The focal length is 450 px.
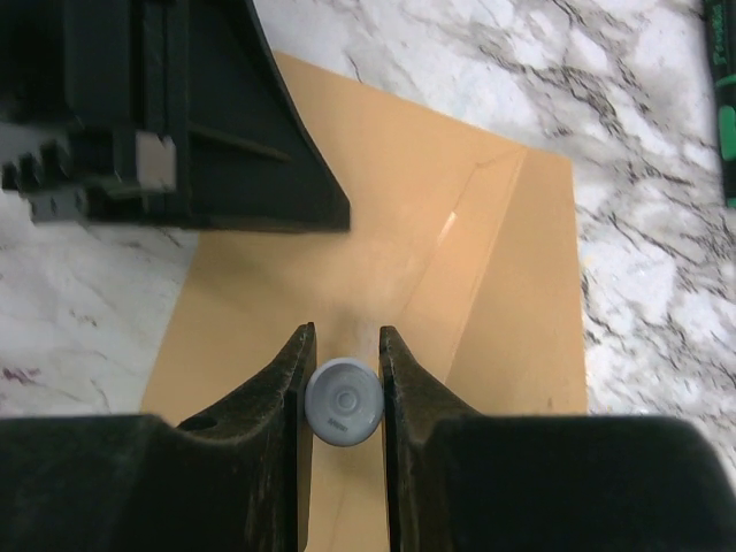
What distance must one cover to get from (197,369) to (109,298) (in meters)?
0.045

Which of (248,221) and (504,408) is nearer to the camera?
(248,221)

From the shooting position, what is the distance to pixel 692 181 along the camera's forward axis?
18.6 cm

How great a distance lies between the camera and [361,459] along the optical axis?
0.581ft

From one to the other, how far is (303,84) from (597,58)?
0.122m

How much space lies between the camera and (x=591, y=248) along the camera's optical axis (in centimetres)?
18.5

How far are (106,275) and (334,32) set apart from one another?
0.437 ft

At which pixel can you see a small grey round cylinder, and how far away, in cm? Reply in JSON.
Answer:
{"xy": [343, 400], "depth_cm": 11.1}

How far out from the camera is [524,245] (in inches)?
7.15

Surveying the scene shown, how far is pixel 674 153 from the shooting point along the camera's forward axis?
186mm

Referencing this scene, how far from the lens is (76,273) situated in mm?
177

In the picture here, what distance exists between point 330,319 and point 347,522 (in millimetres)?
81

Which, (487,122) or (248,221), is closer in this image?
(248,221)

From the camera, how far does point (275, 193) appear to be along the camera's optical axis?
14.0 cm

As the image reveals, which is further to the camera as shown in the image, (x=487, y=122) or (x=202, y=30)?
(x=487, y=122)

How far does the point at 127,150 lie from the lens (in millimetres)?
79

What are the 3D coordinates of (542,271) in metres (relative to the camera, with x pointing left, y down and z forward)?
(-0.069, -0.003, 0.182)

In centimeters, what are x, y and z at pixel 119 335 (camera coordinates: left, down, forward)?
(10.1, 2.2, 17.8)
